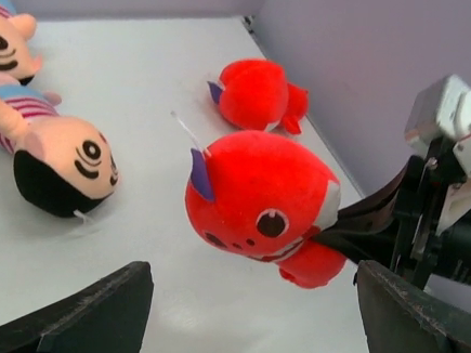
The bright red stuffed toy at x=261, y=194 is located 14.0 centimetres from the end effector's fingertips.
